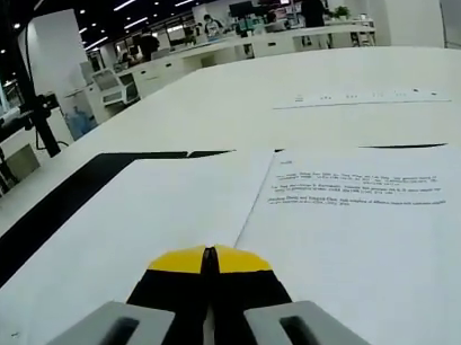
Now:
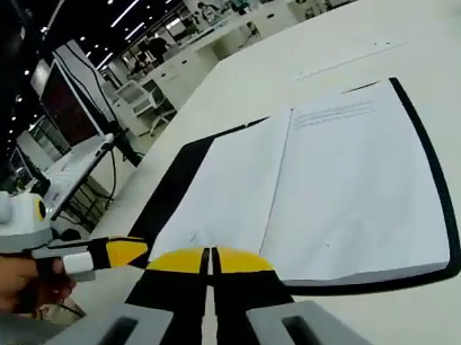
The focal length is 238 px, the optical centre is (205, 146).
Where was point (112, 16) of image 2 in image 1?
[117, 0]
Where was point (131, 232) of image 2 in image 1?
out of view
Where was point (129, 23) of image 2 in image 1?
[132, 12]
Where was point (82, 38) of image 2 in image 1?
[82, 12]
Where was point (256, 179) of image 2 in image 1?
hidden
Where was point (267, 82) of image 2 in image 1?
[246, 100]
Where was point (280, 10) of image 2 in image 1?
[282, 41]
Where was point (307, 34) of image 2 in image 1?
[314, 61]
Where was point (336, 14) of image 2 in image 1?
[353, 51]
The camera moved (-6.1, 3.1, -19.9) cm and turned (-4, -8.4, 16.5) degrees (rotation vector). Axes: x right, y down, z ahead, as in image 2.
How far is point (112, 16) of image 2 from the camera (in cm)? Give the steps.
Same point in image 1: (117, 0)
Lens distortion: too large to triangulate
Depth by eye ≈ 502.2 cm
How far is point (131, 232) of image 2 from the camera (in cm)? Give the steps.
Same point in image 1: out of view, so can't triangulate
Depth by eye ≈ 42.2 cm
